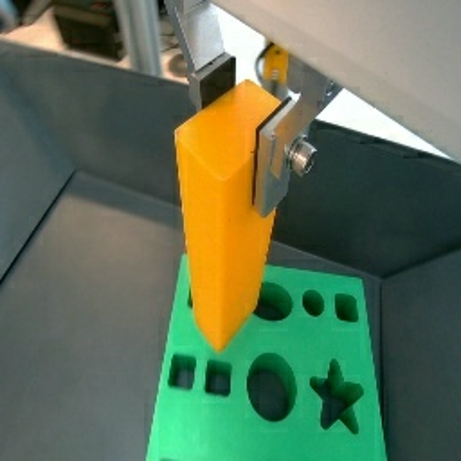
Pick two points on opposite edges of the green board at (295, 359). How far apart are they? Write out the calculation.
Real span ≈ 22.9 cm
Opposite edges: (164, 359), (371, 359)
Apparent span = 371 - 164 = 207 px
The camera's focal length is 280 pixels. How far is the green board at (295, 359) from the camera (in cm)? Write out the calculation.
Depth = focal length * real span / apparent span = 280 * 22.9 / 207 = 31.0 cm
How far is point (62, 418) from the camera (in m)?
0.325
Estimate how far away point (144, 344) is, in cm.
36.5
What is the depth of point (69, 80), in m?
0.395
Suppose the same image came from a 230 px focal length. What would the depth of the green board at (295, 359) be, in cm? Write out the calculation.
Depth = focal length * real span / apparent span = 230 * 22.9 / 207 = 25.4 cm
